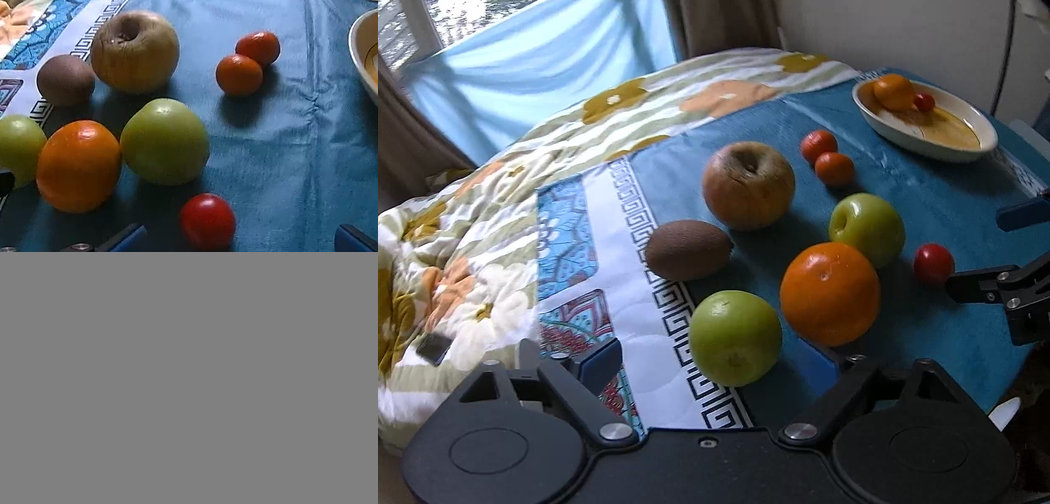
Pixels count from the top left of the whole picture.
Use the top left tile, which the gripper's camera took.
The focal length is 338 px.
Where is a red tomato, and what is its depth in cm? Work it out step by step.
Pixel: (208, 221)
Edges: (205, 193), (209, 249)
Apparent size = sqrt((209 - 205)^2 + (249 - 193)^2) = 56 px
Actual size ≈ 3.2 cm
Depth = focal length * actual size / apparent size = 338 * 3.2 / 56 = 19.3 cm
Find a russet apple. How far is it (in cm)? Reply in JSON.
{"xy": [135, 52], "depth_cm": 23.5}
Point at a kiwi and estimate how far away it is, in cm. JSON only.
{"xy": [66, 79], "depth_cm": 25.3}
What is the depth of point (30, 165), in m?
0.206
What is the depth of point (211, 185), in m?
0.224
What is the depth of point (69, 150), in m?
0.182
